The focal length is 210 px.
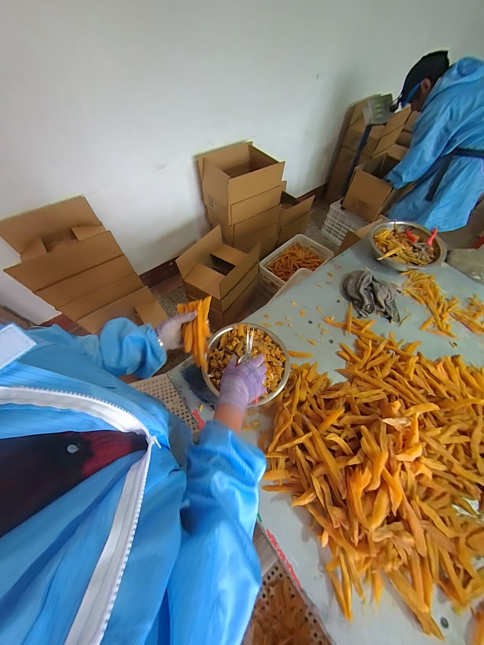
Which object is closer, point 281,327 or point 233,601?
point 233,601

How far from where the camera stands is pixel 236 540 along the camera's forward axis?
24.9cm

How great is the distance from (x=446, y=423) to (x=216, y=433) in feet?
2.110

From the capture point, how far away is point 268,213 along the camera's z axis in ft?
4.973

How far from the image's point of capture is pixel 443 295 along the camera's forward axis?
33.63 inches

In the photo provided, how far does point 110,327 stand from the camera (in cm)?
46.4

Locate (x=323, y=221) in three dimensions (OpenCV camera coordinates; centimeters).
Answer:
(91.8, -114.8, 239.0)

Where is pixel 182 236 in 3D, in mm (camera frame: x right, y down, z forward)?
(-473, -687, 1681)

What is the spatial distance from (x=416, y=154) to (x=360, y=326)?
141.9cm

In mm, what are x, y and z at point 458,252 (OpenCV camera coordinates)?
(1444, -463, 1407)

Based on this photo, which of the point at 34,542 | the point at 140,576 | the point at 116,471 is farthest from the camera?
the point at 116,471

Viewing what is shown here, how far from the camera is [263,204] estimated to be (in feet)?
4.769

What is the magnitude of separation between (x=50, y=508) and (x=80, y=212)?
1.285 m

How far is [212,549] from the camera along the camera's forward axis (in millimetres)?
216

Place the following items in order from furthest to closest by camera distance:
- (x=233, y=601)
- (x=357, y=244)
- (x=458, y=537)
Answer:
(x=357, y=244) > (x=458, y=537) > (x=233, y=601)

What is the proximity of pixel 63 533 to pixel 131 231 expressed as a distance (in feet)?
5.908

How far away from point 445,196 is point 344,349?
1.424 metres

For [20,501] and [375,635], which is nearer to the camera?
[20,501]

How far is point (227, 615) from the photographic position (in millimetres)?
223

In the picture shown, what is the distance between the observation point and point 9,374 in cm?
17.8

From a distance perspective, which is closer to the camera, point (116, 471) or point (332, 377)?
point (116, 471)

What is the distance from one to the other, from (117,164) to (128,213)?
12.69 inches

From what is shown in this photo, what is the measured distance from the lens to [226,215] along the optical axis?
147.9 cm
